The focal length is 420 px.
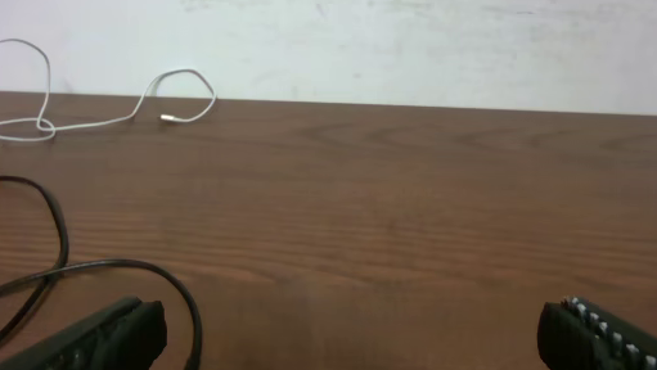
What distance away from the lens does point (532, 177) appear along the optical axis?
0.453m

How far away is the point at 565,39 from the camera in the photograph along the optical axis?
54.5 centimetres

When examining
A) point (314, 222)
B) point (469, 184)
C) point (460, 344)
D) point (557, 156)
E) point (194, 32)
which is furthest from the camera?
point (194, 32)

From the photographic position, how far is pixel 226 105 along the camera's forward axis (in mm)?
597

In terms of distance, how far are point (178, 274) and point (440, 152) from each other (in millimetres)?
319

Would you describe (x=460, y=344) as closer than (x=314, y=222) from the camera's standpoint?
Yes

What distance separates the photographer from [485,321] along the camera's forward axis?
0.294 m

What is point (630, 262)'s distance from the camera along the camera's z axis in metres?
0.344

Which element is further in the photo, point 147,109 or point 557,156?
point 147,109

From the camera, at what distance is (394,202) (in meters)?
0.413

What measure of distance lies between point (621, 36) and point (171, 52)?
62.1 cm

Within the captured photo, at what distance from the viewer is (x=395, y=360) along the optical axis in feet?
0.886

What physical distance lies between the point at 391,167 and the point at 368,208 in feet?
0.274

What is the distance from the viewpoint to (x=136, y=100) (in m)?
0.609

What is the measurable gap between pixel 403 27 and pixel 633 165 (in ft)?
1.101

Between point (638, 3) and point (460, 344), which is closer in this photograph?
point (460, 344)

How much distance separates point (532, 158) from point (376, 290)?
29.3cm

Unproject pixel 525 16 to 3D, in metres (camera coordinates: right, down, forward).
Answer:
(0.262, -0.225, 0.532)

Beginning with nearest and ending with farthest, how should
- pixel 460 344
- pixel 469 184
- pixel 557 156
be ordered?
pixel 460 344 < pixel 469 184 < pixel 557 156

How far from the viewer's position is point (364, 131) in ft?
1.769

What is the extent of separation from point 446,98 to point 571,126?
7.05 inches

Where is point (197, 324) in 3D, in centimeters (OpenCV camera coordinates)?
(-8.9, 9.5, 29.2)

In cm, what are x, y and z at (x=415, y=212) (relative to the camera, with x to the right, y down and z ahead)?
(8.5, 2.6, 40.0)
